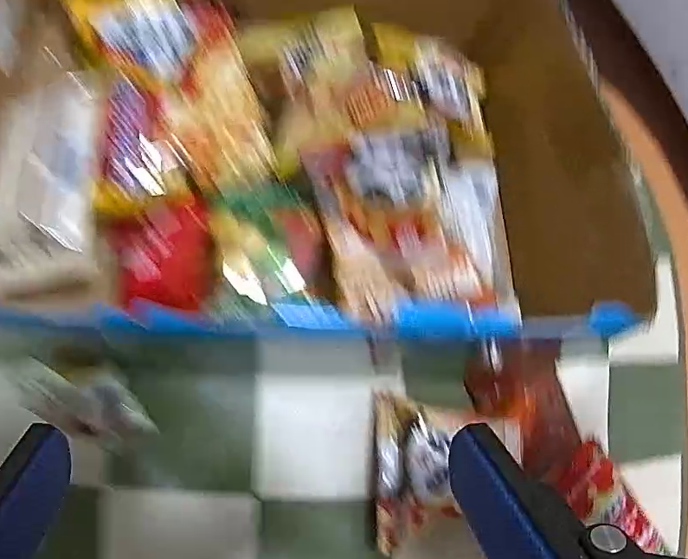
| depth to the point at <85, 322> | 153 mm |
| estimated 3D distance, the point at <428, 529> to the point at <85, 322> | 196 mm |
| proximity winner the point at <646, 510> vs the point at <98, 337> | The point at <98, 337> |
